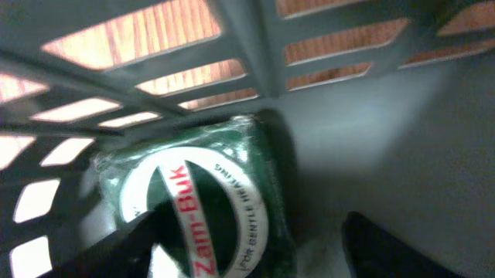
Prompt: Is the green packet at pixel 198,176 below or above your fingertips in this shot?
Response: The green packet at pixel 198,176 appears above the fingertips in the shot.

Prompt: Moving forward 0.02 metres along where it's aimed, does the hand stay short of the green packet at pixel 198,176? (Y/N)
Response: N

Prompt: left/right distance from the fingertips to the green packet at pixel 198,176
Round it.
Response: Estimate: 0.02 metres left.

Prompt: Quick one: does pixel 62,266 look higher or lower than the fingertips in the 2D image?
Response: Pixel 62,266 is lower in the 2D image.

